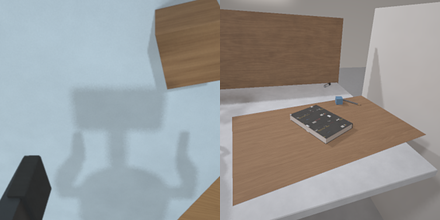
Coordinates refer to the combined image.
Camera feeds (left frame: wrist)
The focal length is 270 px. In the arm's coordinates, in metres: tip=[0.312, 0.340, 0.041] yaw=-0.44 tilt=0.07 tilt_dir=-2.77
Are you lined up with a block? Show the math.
Block: at (192, 42)
Where the gripper would land: (146, 54)
Error right in the picture: about 0.023 m
Error up in the picture: about 0.024 m
Picture right, in the arm's axes = (cos(yaw), sin(yaw)) = (cos(-0.44), sin(-0.44)) = (0.905, -0.426)
Picture up, in the arm's axes = (-sin(yaw), cos(yaw)) = (0.426, 0.905)
Move = error right * picture right + error up * picture up = 0.023 * (0.905, -0.426) + 0.024 * (0.426, 0.905) = (0.031, 0.012) m
Goal = tip + move = (0.312, 0.340) + (0.031, 0.012) = (0.343, 0.352) m
Distance to move = sqrt(0.031^2 + 0.012^2) = 0.033 m
Lined up (within 0.02 m)? 0.033 >= 0.02, so no
